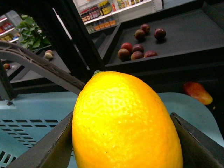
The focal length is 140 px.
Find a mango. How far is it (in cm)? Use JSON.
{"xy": [126, 116], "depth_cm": 6.7}
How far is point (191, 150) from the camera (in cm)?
7.4
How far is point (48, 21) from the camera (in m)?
0.670
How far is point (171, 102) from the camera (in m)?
0.160
